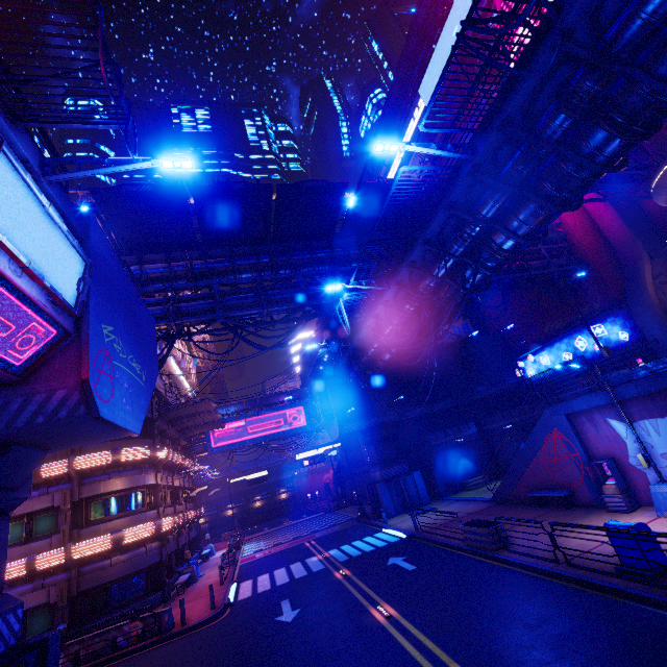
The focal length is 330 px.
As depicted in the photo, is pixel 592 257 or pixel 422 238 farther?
pixel 592 257

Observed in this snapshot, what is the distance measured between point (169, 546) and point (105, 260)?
22.9 metres

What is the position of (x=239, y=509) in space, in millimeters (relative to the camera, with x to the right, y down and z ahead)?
(-17490, 32565, 61844)

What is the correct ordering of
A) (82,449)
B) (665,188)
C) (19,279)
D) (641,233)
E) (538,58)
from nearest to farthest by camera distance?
(19,279) < (538,58) < (665,188) < (82,449) < (641,233)

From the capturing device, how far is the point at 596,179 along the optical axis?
9.95 meters

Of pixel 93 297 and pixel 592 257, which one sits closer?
pixel 93 297

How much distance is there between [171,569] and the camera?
80.4 feet

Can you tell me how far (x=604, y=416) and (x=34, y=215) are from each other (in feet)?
67.0

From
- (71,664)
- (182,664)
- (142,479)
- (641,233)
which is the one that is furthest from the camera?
(641,233)

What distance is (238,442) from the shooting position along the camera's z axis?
45.5 metres

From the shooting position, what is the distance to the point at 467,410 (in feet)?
107

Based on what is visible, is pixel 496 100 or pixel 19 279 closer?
pixel 19 279

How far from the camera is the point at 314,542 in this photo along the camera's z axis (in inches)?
1067

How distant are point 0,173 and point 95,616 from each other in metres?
23.2

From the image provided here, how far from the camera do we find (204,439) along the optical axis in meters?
45.1

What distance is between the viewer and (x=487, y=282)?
15578mm

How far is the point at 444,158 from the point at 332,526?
4378 cm

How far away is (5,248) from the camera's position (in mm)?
5746

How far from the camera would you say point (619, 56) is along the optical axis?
752 centimetres

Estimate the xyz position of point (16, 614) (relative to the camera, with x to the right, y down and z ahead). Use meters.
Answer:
(-8.18, 7.24, 8.59)

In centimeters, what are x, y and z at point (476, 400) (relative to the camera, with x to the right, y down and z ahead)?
(1375, 645, 3200)

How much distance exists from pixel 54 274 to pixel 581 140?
1373cm

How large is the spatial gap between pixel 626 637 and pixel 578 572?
3065 millimetres
